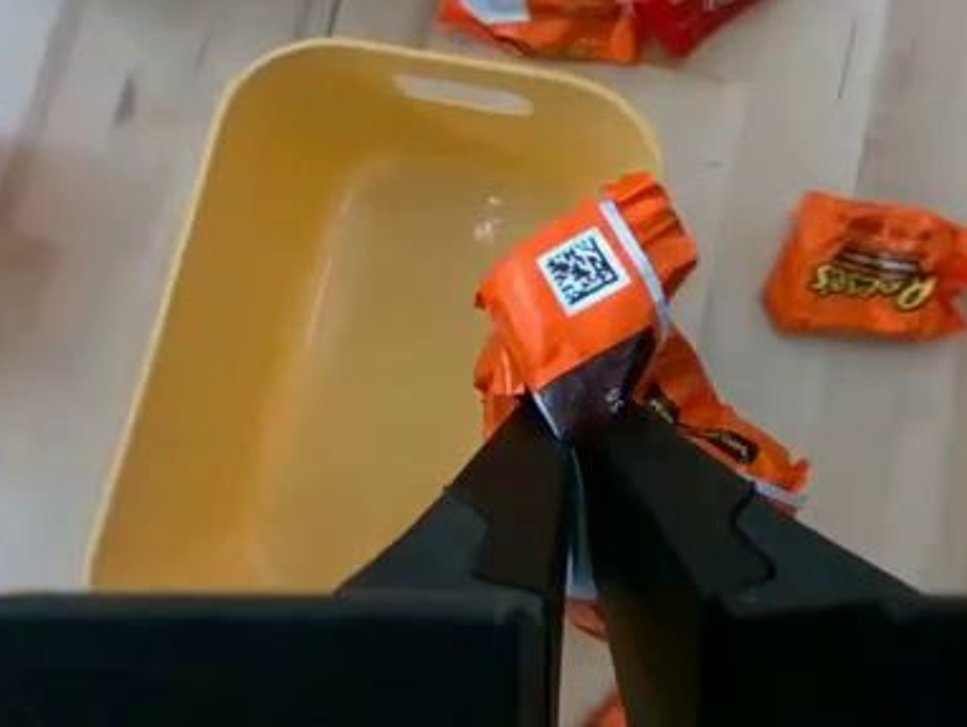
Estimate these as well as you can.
- the orange candy near 879,262 width across: 63 millimeters.
- the yellow basket camera depth: 322 millimeters.
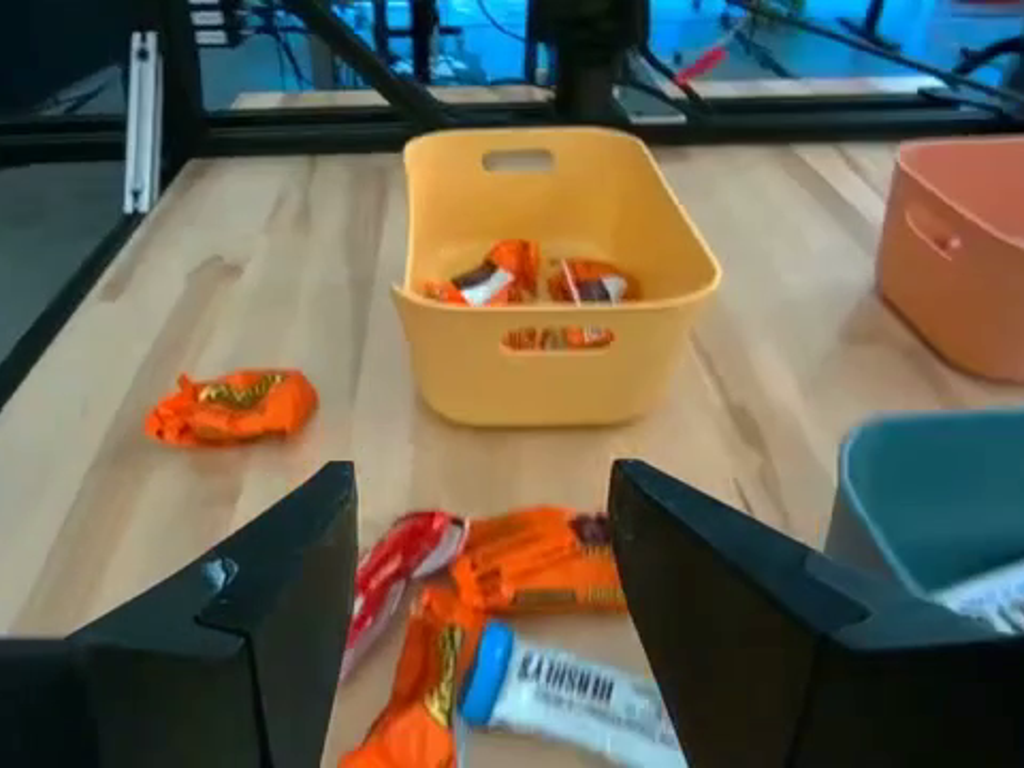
- the orange candy bar near 242,406 camera depth: 331 millimeters.
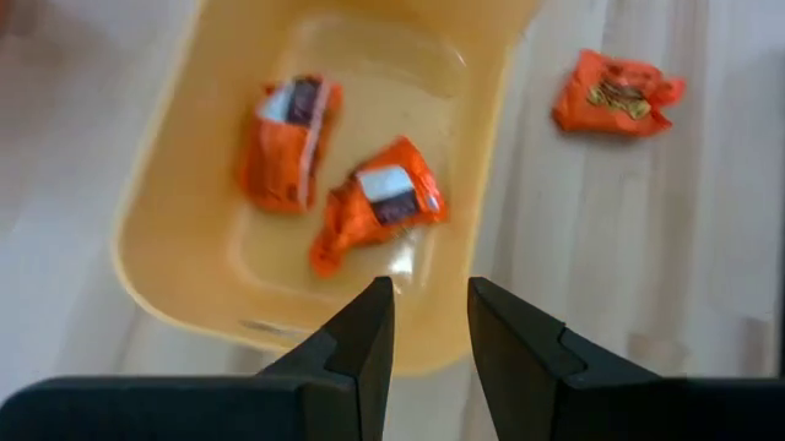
- the orange candy near 617,91 camera depth: 243 millimeters.
